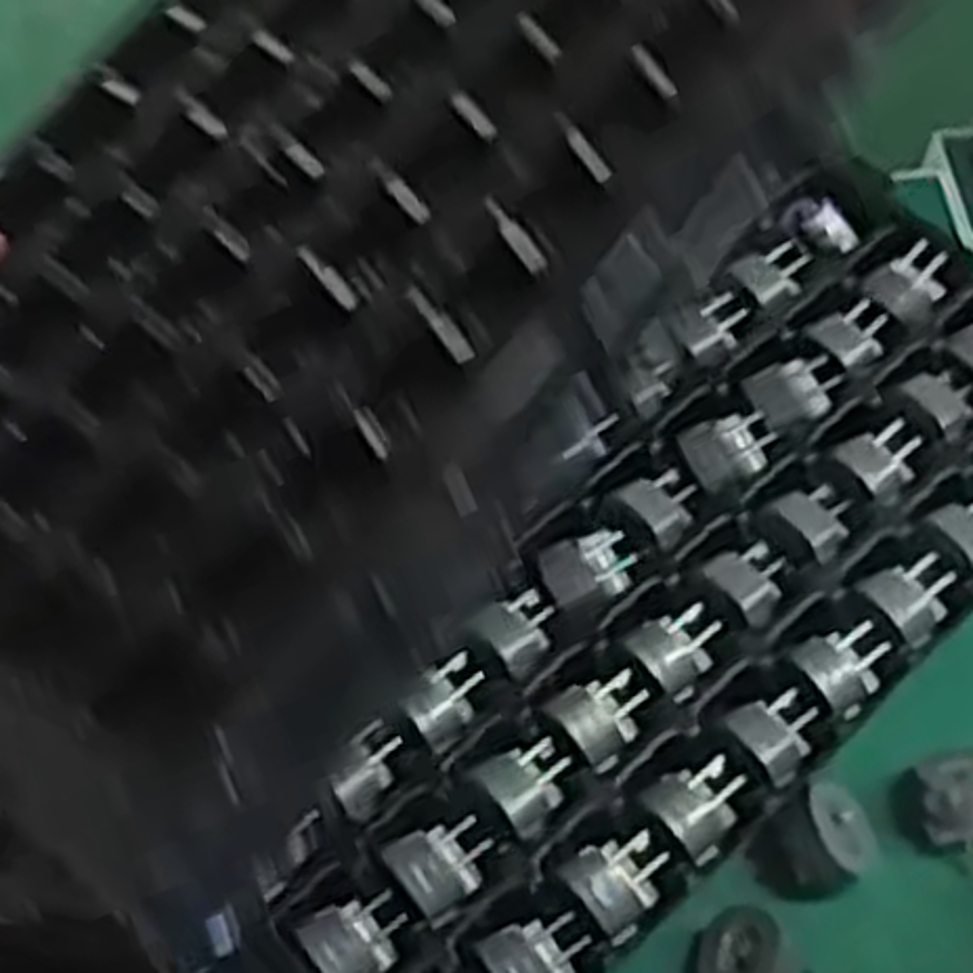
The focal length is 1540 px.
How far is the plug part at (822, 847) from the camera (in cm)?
44.6
